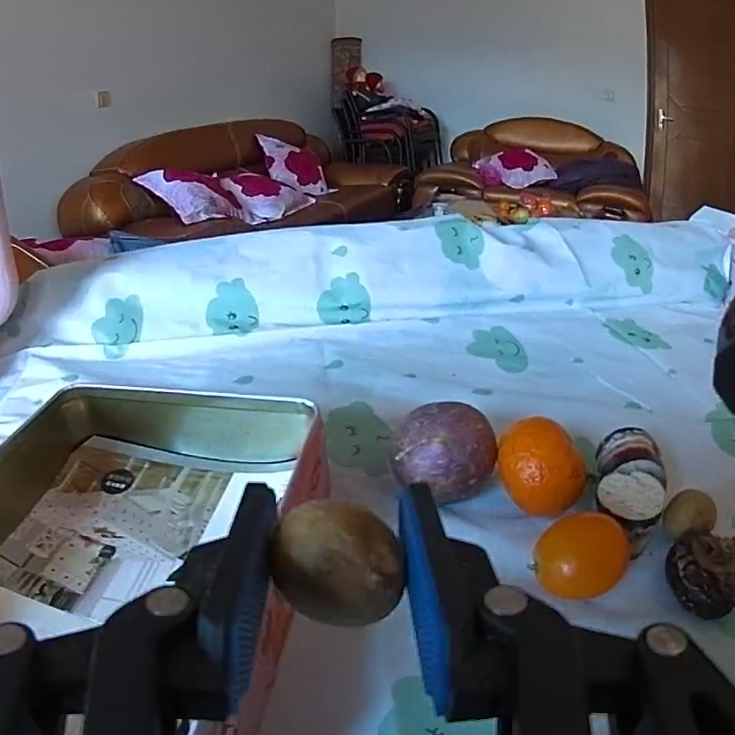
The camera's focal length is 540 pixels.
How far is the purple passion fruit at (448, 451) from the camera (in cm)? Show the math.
True size ≈ 4.8 cm
Opposite edges: (399, 427), (493, 473)
Size in pixels = √((493 − 399)² + (473 − 427)²) = 105 px
Distance from the camera = focal length × true size / size in pixels = 540 × 4.8 / 105 = 24.7 cm
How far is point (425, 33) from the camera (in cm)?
380.9
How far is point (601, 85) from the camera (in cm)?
340.3
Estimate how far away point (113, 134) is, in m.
2.483
